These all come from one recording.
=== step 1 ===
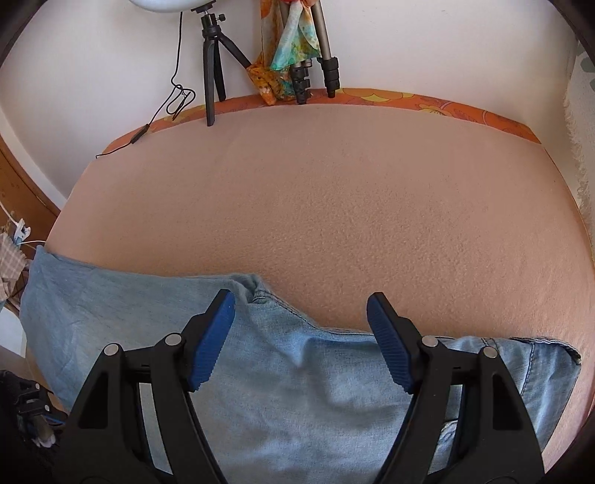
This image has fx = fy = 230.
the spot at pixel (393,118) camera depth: 28.2 cm
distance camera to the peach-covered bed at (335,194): 22.9 cm
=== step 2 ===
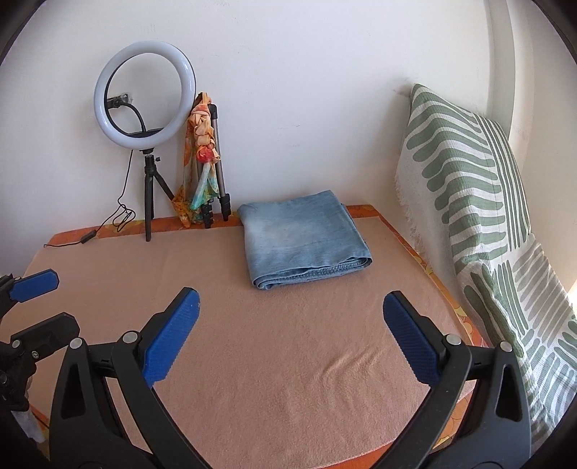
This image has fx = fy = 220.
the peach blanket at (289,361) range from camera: 27.1 cm
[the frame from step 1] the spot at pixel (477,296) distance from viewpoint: 15.1 cm
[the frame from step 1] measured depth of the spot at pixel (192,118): 39.7 cm
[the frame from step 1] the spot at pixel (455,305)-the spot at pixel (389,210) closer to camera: The spot at pixel (455,305)
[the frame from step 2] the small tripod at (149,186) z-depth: 44.9 cm
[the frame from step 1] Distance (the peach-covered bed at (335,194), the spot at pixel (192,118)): 37.0 cm
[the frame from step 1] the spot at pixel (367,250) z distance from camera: 19.3 cm
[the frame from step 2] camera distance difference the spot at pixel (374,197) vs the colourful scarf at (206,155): 26.6 cm
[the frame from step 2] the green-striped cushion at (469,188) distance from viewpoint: 39.4 cm
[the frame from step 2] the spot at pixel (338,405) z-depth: 21.2 cm
